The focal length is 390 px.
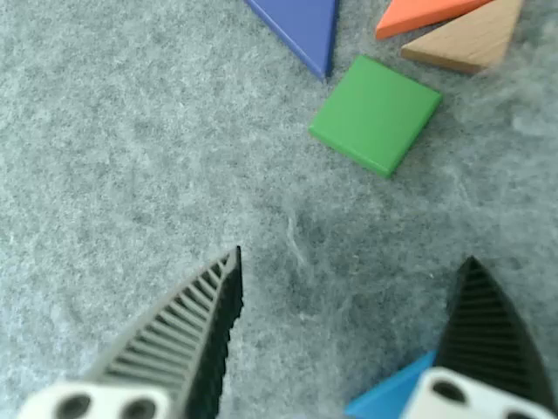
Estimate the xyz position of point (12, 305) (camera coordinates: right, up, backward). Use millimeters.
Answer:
(-120, -44, -178)

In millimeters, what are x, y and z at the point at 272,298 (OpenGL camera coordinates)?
(-2, -34, -150)

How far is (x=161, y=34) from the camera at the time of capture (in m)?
0.186

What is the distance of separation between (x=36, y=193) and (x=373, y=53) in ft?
0.540

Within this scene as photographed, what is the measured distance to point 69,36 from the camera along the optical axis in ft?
0.658

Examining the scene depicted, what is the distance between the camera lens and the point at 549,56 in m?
0.141

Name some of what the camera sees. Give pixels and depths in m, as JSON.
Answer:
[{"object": "green square", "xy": [376, 113], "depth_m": 0.143}]

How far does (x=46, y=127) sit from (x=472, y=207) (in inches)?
7.60

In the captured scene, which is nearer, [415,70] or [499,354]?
[499,354]

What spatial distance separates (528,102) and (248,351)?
13.6 cm

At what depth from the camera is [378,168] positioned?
0.140 meters

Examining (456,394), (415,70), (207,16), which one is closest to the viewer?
(456,394)

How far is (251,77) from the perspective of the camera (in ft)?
0.557

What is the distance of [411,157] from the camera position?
147 mm

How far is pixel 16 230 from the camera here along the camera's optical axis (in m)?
0.186

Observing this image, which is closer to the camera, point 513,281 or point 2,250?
point 513,281

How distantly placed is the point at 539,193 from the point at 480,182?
1.8 cm

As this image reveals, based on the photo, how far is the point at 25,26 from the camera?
210 millimetres
